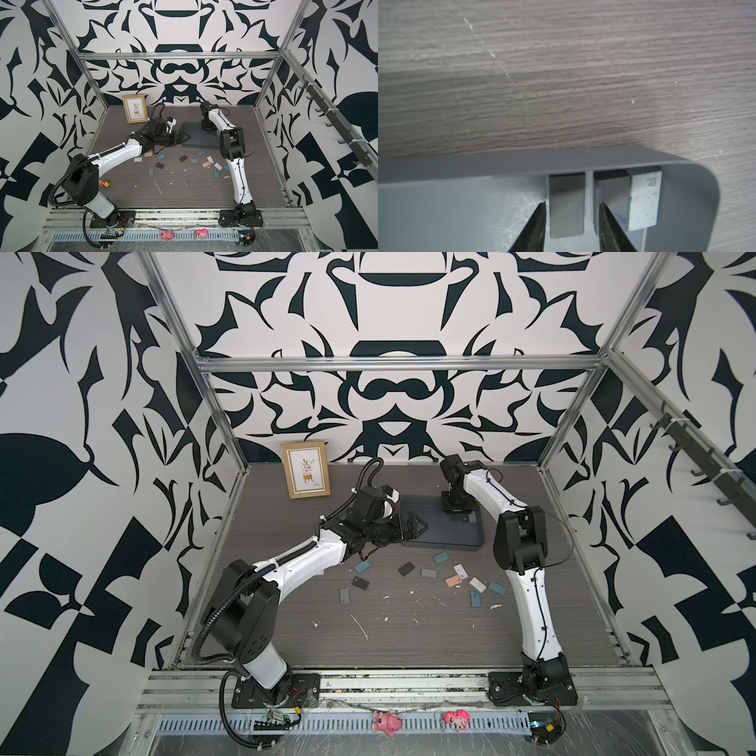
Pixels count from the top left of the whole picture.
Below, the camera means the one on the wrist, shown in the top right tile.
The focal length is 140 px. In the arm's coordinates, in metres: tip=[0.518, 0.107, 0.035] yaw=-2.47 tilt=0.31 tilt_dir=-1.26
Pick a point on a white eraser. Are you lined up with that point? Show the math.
White eraser: at (644, 198)
Going straight down, the gripper lands at: (576, 207)
Offset right in the picture ≈ 0.051 m
Offset up in the picture ≈ 0.002 m
Picture right, in the arm's axes = (cos(yaw), sin(yaw)) = (cos(-2.47), sin(-2.47)) = (-0.783, -0.622)
Picture up, in the arm's axes = (-sin(yaw), cos(yaw)) = (0.622, -0.783)
Move = offset right × picture right + offset up × picture up = 0.051 × (-0.783, -0.622) + 0.002 × (0.622, -0.783) = (-0.039, -0.033) m
New position = tip + move = (0.518, 0.107) + (-0.039, -0.033) = (0.479, 0.074) m
Length of the move = √((-0.039)² + (-0.033)²) = 0.051 m
Lined up (within 0.02 m)? 0.051 ≥ 0.02, so no
